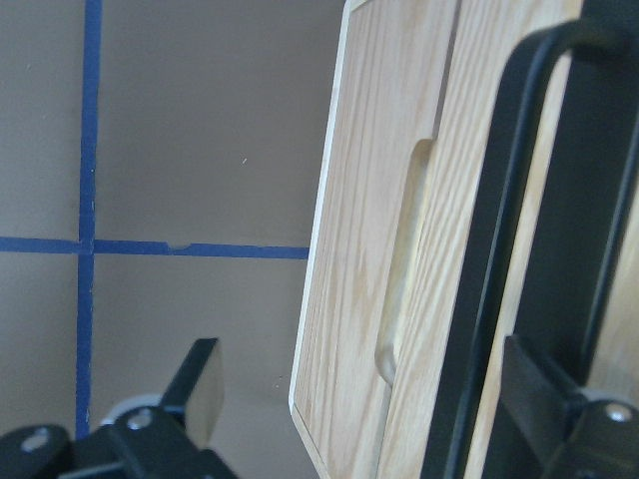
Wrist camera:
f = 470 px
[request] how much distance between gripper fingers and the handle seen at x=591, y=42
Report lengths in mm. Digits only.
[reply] 115
